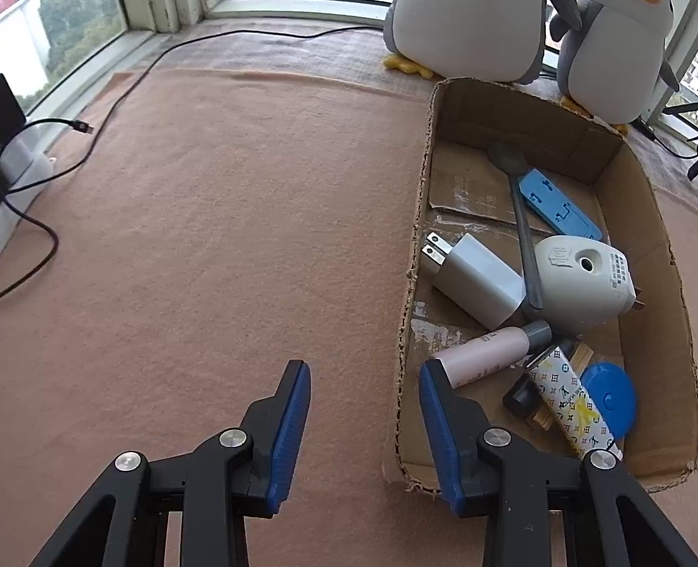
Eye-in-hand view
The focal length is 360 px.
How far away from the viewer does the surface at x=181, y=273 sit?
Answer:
About 21.1 cm
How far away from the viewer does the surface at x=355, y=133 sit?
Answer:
About 27.6 cm
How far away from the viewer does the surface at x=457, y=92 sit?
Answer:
About 23.2 cm
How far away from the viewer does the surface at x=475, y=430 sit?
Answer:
About 8.1 cm
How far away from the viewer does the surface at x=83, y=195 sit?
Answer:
About 24.1 cm
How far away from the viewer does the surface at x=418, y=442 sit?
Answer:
About 16.4 cm
